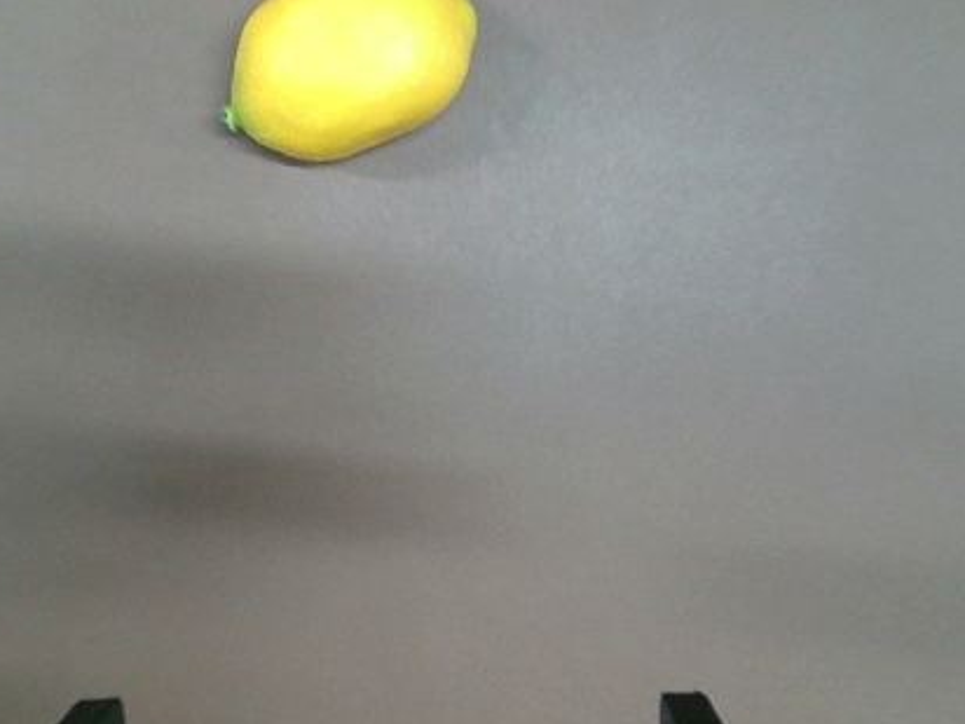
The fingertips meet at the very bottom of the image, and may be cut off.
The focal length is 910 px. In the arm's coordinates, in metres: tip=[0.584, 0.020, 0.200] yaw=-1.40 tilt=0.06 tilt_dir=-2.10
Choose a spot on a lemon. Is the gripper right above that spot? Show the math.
Lemon: at (352, 55)
Spot straight below the gripper: (400, 454)
Error right in the image ≈ -0.011 m
Error up in the image ≈ 0.138 m
Image right, in the arm's axes = (cos(yaw), sin(yaw)) = (cos(-1.40), sin(-1.40)) = (0.170, -0.985)
Image up, in the arm's axes = (-sin(yaw), cos(yaw)) = (0.985, 0.170)
Move = error right * image right + error up * image up = -0.011 * (0.170, -0.985) + 0.138 * (0.985, 0.170) = (0.134, 0.034) m
New position = tip + move = (0.584, 0.020) + (0.134, 0.034) = (0.718, 0.054) m
Distance to move = sqrt(0.134^2 + 0.034^2) = 0.138 m
Lined up (within 0.02 m)? 0.138 >= 0.02, so no
